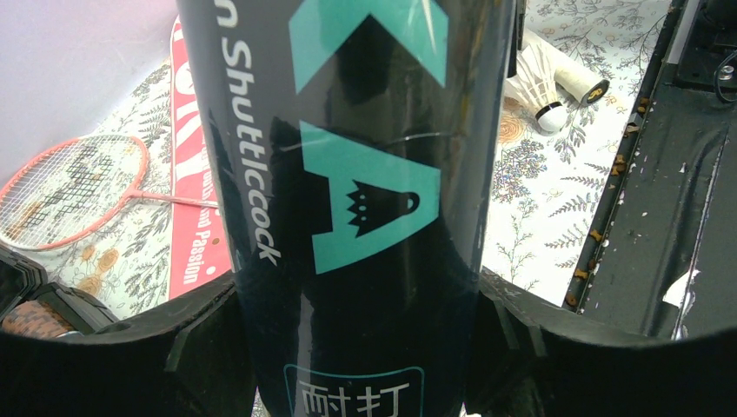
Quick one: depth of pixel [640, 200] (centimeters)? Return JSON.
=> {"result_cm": 32.3}
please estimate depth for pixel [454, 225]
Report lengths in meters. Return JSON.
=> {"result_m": 0.072}
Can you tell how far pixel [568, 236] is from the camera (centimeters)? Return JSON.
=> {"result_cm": 32.4}
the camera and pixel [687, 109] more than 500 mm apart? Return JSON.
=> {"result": false}
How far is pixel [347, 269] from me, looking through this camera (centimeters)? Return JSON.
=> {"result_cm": 6.9}
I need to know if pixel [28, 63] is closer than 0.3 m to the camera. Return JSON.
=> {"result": false}
